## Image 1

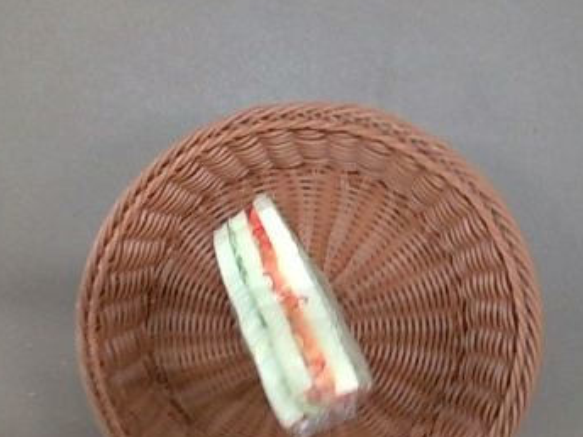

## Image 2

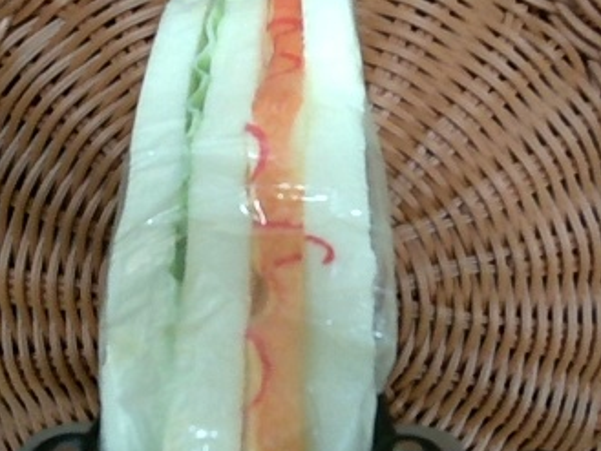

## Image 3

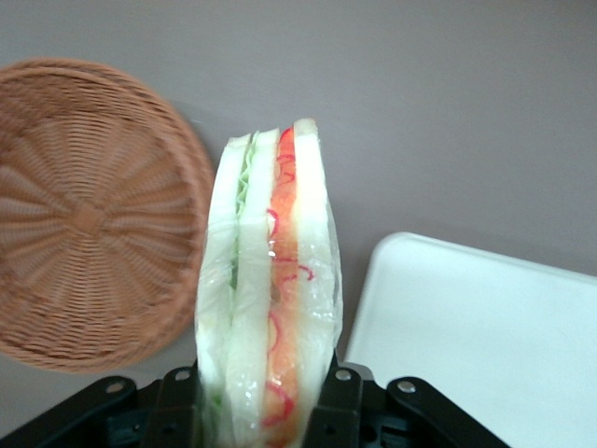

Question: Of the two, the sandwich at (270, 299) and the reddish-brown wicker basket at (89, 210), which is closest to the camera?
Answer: sandwich

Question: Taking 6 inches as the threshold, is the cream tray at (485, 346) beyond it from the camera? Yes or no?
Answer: yes

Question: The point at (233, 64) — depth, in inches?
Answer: 14.5

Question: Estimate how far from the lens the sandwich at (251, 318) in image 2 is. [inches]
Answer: 4.8

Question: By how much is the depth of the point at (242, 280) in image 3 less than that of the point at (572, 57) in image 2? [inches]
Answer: 2.9

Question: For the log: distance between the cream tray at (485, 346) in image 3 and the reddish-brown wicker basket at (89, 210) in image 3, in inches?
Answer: 17.5

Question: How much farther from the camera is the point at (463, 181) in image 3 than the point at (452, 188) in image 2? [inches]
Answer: 6.8

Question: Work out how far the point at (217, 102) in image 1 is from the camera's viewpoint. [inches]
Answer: 18.0

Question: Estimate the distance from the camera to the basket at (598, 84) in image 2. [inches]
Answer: 7.9

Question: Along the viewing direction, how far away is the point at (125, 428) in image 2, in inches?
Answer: 4.7

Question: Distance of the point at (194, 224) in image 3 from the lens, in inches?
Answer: 14.5

